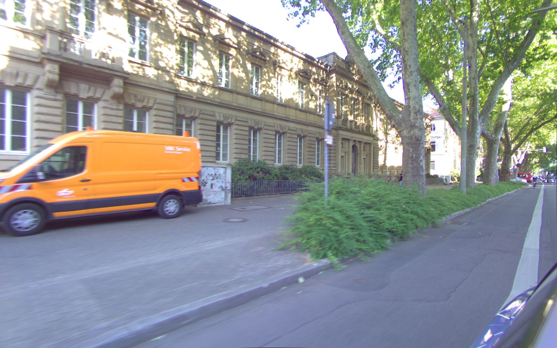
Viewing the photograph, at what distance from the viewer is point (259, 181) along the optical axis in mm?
15832

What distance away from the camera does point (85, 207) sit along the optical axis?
6945 millimetres

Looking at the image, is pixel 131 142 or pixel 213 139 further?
pixel 213 139

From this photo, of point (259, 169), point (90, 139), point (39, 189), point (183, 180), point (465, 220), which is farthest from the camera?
point (259, 169)

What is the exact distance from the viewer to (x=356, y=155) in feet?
93.7

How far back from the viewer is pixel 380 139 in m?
33.2

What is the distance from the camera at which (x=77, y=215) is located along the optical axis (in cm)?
688

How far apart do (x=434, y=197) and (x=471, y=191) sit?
7.42 meters

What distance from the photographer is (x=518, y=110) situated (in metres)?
41.8

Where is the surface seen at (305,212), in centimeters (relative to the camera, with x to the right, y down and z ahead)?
(72, 95, 683)

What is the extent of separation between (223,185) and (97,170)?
524 centimetres

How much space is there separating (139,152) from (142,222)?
1849 mm

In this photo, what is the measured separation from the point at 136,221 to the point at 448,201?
10.3 metres

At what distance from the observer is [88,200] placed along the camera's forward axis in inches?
274

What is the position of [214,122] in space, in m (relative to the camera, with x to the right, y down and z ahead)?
(-3.45, -2.67, 16.58)

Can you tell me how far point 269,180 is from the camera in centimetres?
1675

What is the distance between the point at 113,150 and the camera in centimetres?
744

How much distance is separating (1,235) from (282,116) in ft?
54.8

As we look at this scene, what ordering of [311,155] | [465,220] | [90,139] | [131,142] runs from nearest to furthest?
[90,139] < [131,142] < [465,220] < [311,155]

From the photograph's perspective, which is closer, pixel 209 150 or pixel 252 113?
pixel 209 150

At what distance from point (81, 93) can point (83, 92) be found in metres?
0.09

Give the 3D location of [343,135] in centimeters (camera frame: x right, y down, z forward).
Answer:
(602, -301, 2546)
